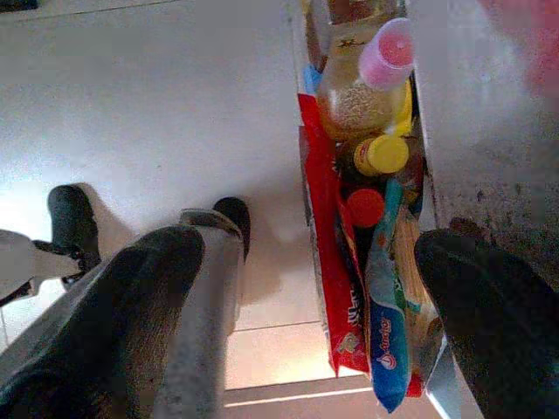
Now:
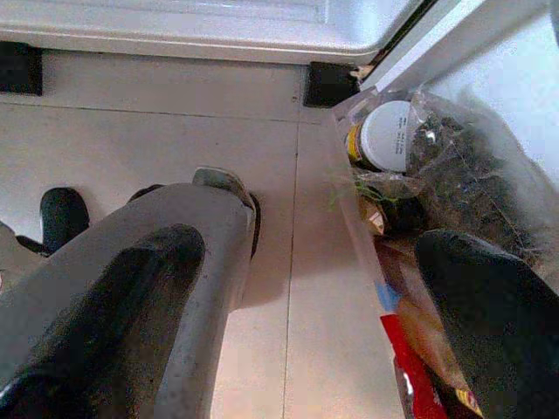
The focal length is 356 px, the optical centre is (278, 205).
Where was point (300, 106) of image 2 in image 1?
out of view
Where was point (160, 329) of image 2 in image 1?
on the gripper
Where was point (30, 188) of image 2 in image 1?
[41, 104]
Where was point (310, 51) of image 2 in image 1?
out of view
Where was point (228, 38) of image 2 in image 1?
out of view
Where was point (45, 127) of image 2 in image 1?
[43, 43]
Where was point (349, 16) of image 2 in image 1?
out of view
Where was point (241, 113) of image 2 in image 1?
out of view
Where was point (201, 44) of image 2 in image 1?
out of view
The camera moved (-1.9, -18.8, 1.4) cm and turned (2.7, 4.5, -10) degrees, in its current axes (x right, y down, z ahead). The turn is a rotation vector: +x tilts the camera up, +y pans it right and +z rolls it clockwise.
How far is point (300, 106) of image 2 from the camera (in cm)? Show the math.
Match in image 1: out of view, so can't triangulate
Depth by eye ≈ 57.6 cm
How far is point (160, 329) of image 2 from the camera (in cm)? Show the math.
Match in image 1: it moves with the camera, so can't triangulate
Depth by eye ≈ 7.8 cm
